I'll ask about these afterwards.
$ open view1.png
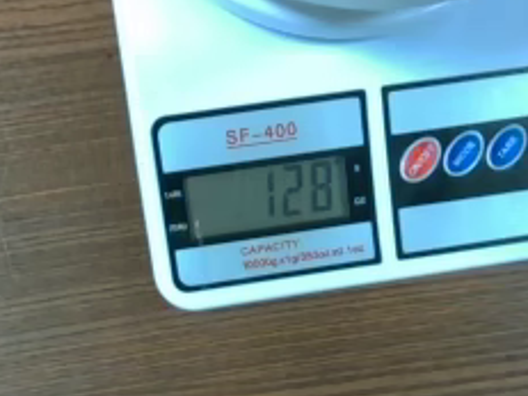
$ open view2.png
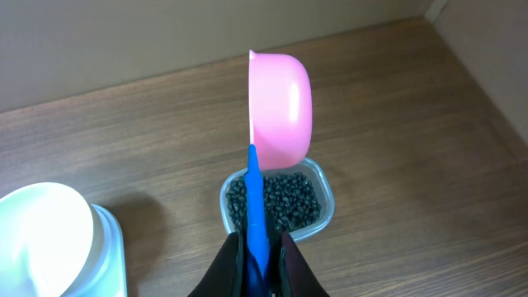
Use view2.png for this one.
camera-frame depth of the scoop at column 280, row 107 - 133 millimetres
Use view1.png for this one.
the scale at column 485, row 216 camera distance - 249 millimetres
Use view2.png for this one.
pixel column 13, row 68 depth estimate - 475 millimetres
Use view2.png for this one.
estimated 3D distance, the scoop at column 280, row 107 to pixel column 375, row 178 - 399 millimetres
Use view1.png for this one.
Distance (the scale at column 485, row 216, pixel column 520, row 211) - 12 millimetres
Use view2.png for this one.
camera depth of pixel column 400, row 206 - 453 millimetres
